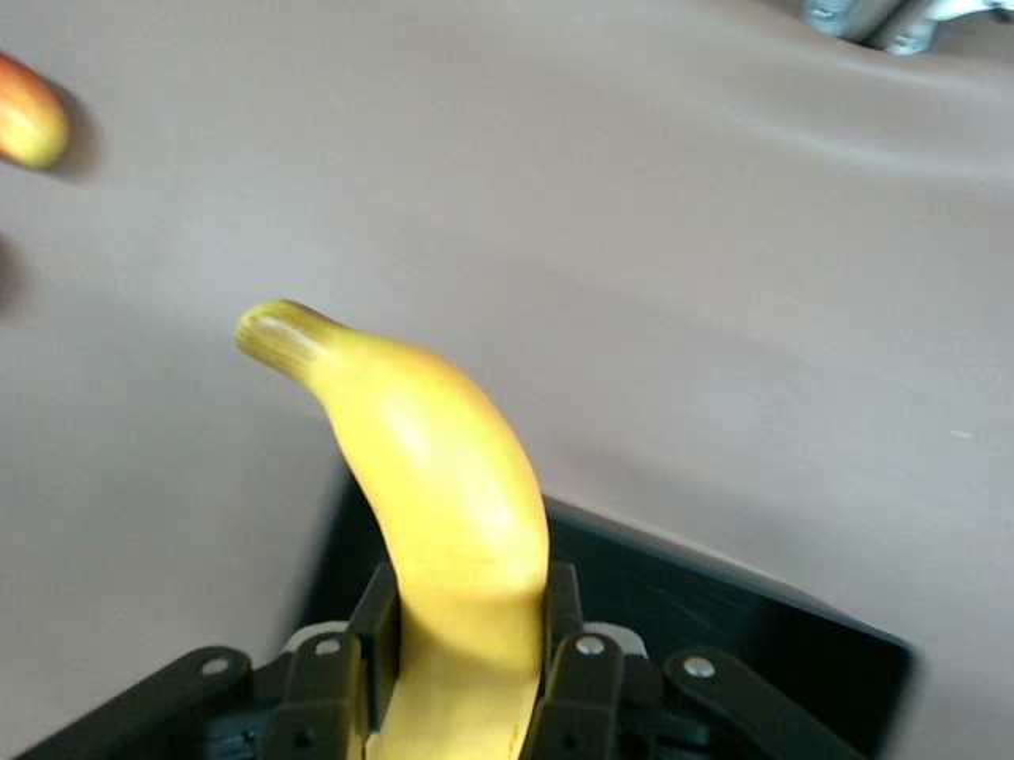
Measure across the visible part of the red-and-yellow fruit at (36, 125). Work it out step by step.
Physical size ≈ 6.3 cm
Edge pixels: (36, 72), (36, 168)
Apparent size = 168 − 72 = 96 px
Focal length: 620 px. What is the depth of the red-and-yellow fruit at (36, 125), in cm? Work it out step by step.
Depth = focal length × physical size / apparent size = 620 × 6.3 / 96 = 40.7 cm
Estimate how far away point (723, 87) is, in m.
0.415
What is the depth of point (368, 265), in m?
0.424
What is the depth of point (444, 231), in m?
0.422
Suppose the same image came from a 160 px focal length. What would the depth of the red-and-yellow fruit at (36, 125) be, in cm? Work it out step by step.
Depth = focal length × physical size / apparent size = 160 × 6.3 / 96 = 10.5 cm
